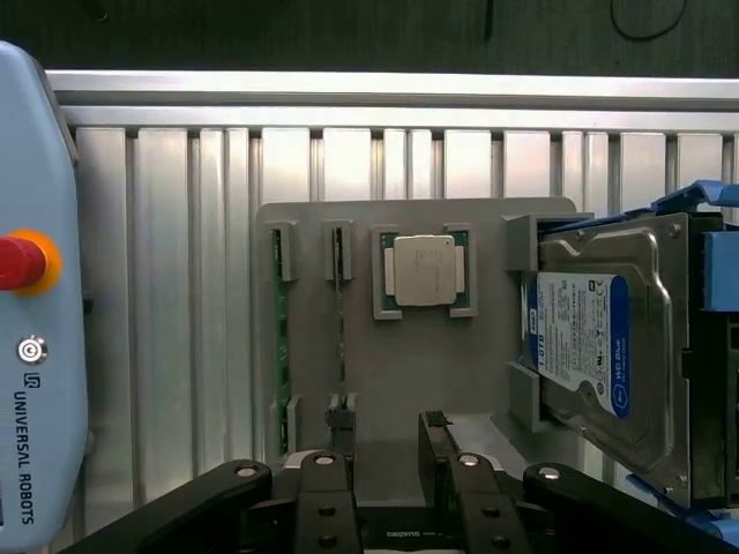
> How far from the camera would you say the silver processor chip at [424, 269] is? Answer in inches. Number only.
11.0
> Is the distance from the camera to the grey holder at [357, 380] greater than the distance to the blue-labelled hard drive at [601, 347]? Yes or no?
Yes
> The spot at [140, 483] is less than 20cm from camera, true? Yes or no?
No
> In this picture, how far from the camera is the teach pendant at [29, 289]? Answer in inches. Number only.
10.0
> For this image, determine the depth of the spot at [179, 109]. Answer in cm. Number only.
29.3
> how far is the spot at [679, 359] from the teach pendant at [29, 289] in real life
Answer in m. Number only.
0.314
